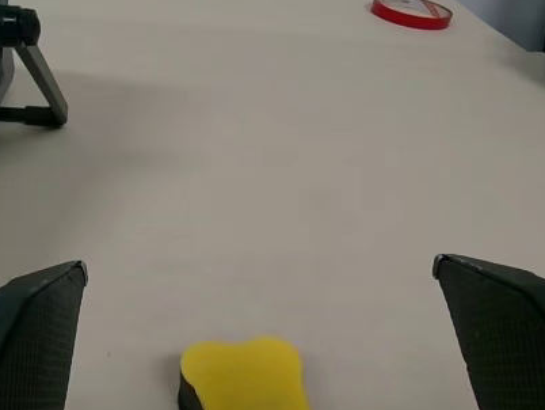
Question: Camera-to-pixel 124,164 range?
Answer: approx. 26.7 centimetres

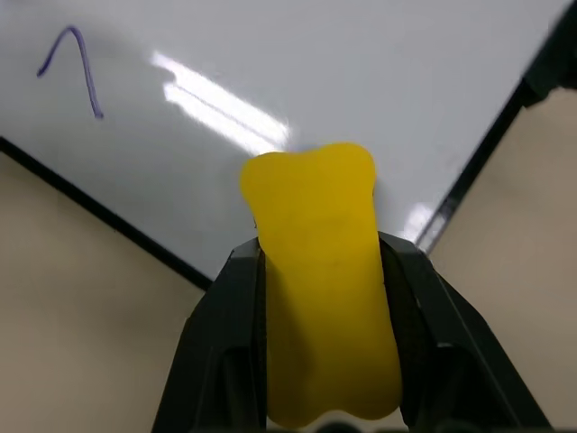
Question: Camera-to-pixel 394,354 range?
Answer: approx. 7.9 centimetres

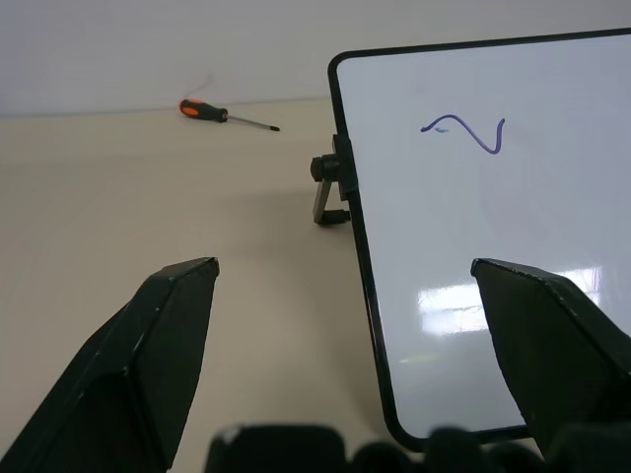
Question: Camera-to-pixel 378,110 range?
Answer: approx. 19.9 centimetres

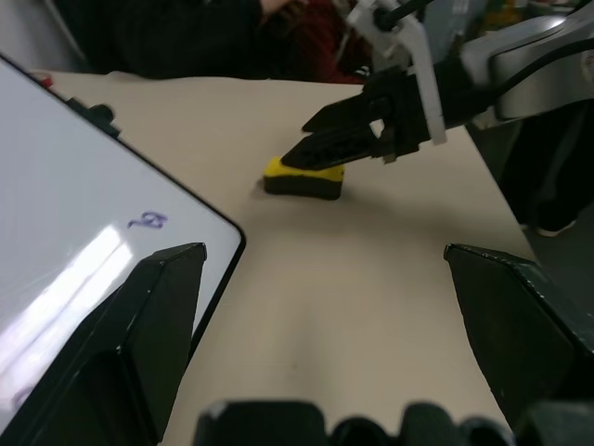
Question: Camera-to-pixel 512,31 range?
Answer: approx. 24.6 centimetres

